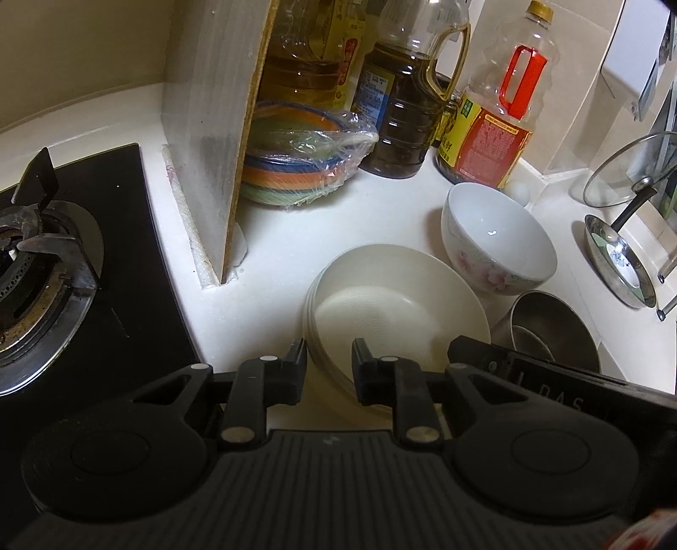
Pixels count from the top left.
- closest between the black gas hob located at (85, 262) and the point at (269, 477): point at (269, 477)
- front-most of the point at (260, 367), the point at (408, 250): point at (260, 367)
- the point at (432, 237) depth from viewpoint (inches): 12.6
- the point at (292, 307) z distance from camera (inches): 9.0
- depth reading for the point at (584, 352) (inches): 8.1
